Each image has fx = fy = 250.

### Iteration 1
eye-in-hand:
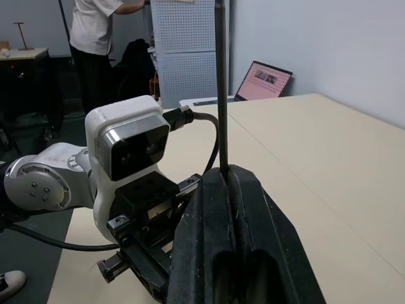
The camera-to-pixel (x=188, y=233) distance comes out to 6.4 centimetres.
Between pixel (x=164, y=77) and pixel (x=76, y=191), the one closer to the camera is pixel (x=76, y=191).
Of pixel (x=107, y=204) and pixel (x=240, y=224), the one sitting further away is pixel (x=107, y=204).
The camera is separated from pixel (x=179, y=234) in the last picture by 6.5 centimetres.

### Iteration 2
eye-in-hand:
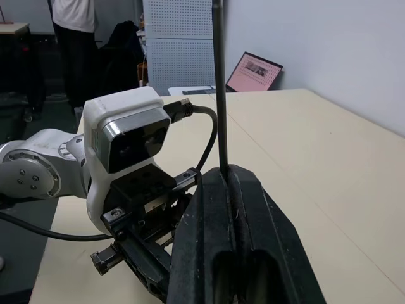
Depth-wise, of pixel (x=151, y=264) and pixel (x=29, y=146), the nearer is pixel (x=151, y=264).
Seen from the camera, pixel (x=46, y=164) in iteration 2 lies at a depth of 21.4 centimetres.
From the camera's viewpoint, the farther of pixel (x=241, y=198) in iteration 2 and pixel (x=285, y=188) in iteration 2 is pixel (x=285, y=188) in iteration 2.
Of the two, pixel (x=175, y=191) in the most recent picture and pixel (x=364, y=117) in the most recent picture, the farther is pixel (x=364, y=117) in the most recent picture.
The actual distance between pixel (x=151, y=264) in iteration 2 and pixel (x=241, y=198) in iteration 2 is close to 8.3 centimetres.
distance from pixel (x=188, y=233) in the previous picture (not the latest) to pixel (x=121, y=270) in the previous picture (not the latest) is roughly 12.0 centimetres
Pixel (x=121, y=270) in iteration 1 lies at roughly 15.9 centimetres from the camera.
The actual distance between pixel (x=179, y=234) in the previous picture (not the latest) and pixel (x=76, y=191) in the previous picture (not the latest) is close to 19.1 centimetres.
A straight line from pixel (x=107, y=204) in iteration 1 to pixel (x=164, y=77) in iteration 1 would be 122.9 centimetres long.
